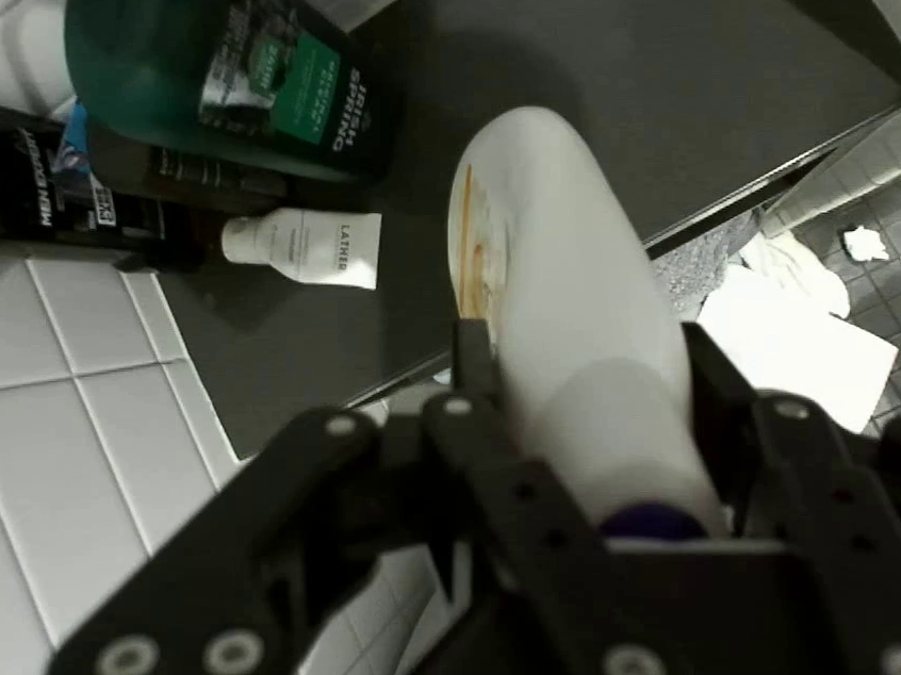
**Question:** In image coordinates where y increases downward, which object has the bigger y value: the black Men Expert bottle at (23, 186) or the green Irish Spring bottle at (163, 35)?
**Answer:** The black Men Expert bottle

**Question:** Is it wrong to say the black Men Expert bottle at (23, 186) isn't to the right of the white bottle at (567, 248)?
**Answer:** No

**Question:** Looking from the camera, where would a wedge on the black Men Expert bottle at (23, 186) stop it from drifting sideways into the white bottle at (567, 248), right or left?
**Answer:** Right

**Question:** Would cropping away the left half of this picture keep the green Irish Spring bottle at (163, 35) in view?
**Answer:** No

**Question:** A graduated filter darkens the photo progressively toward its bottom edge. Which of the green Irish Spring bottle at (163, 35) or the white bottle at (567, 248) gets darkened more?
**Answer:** The white bottle

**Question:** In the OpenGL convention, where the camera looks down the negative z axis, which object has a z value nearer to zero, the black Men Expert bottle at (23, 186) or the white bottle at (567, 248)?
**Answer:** The white bottle

